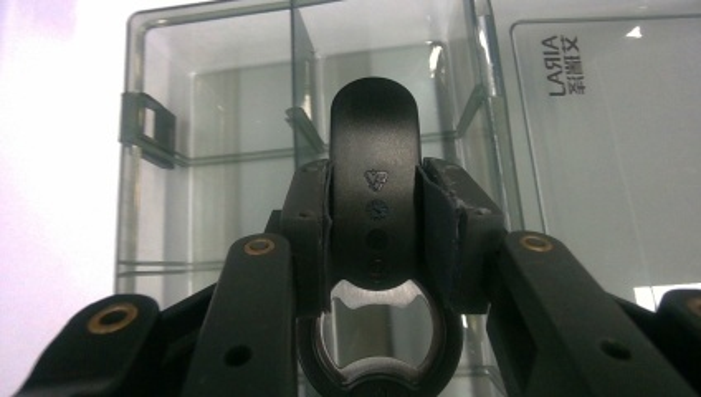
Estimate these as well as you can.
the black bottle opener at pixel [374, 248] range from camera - 9 centimetres
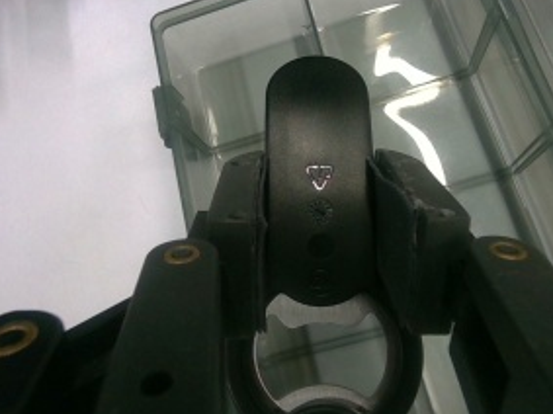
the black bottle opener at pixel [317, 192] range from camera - 9 centimetres
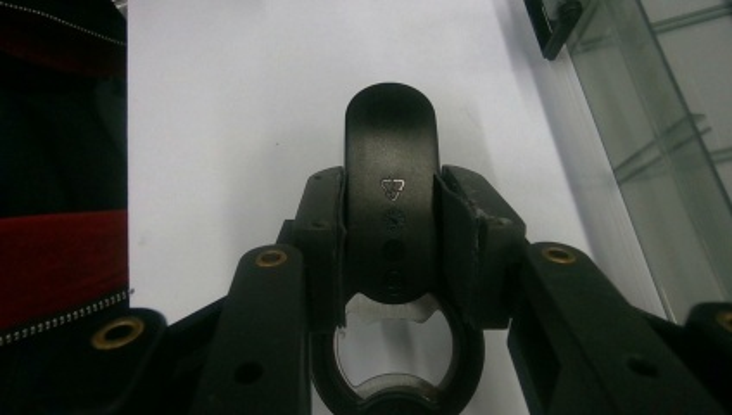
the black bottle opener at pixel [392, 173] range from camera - 9 centimetres
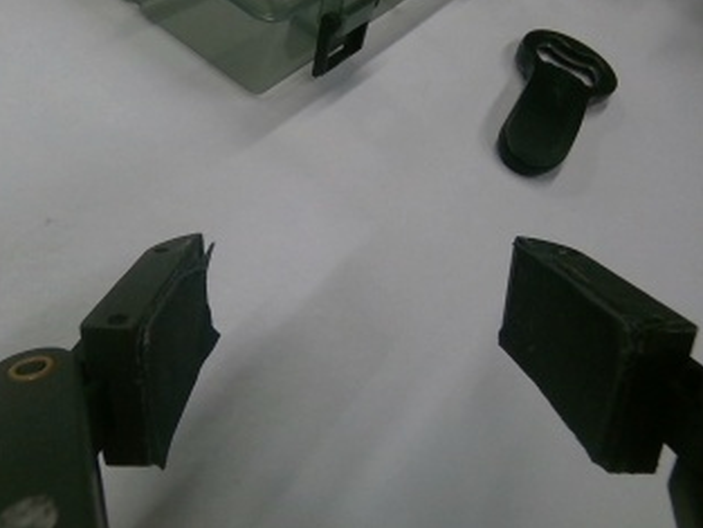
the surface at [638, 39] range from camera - 27 centimetres
